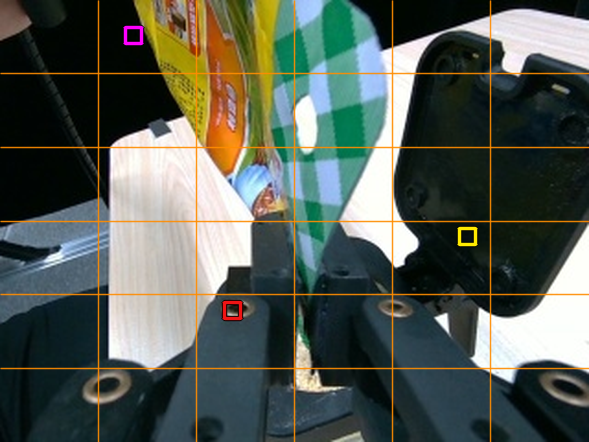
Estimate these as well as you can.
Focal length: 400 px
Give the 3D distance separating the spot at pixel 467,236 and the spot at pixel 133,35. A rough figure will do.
122 cm
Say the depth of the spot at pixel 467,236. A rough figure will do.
14 cm
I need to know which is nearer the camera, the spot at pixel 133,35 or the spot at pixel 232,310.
the spot at pixel 232,310
